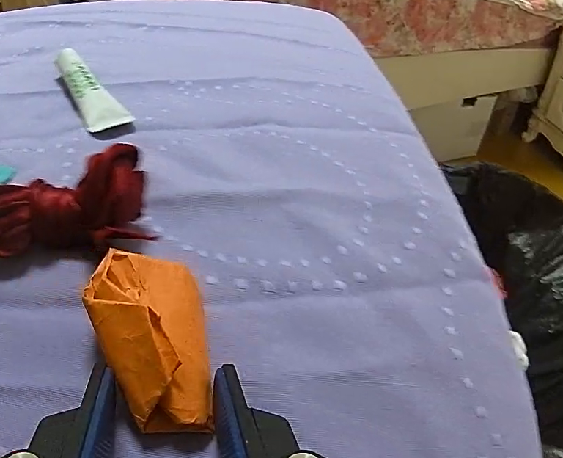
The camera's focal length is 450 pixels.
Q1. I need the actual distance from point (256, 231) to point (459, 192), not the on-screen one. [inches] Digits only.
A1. 9.3

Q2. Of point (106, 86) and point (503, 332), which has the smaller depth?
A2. point (503, 332)

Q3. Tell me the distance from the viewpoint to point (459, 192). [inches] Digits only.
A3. 13.7

